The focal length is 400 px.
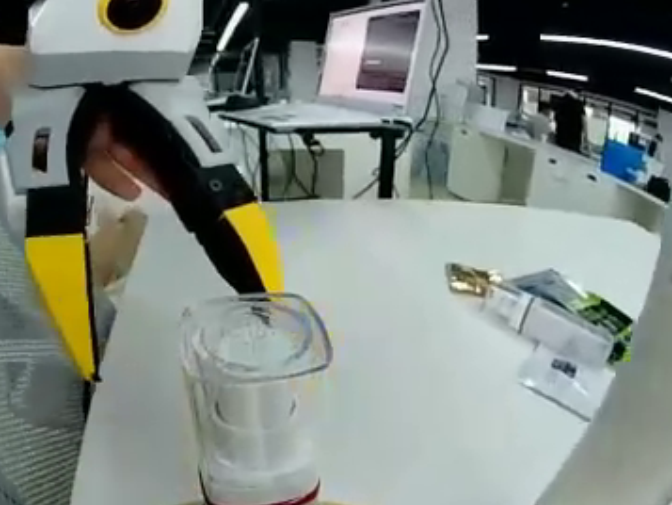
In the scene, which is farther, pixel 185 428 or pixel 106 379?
pixel 106 379

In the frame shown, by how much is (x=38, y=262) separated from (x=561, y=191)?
9.935 feet

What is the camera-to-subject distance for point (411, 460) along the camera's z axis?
185 millimetres

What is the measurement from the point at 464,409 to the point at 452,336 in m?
0.082

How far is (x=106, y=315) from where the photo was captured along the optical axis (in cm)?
29.1

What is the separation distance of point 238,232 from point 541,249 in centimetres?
49.9

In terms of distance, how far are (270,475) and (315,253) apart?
0.358 metres

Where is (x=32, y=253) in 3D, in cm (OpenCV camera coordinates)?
(-9.7, -0.4, 10.3)

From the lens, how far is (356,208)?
602mm

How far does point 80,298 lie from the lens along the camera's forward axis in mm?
104

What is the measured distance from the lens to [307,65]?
5105mm

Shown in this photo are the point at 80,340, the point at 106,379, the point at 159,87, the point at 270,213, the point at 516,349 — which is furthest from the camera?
the point at 270,213

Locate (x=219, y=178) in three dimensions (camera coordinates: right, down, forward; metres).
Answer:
(-0.048, -0.033, 0.162)

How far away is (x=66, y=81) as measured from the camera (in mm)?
131

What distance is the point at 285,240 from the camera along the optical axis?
1.504 ft

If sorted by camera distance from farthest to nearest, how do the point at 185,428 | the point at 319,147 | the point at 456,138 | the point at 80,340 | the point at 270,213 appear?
the point at 456,138 > the point at 319,147 > the point at 270,213 > the point at 185,428 > the point at 80,340

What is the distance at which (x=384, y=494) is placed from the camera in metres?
0.164

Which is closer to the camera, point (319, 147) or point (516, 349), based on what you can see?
point (516, 349)

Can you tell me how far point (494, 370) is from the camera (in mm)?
264

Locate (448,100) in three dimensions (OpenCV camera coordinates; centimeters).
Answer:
(122.5, -162.5, 390.1)

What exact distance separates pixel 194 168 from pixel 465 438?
7.81 inches

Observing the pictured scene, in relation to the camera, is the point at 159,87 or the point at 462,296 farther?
the point at 462,296

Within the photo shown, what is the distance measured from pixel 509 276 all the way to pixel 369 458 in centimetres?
30.8
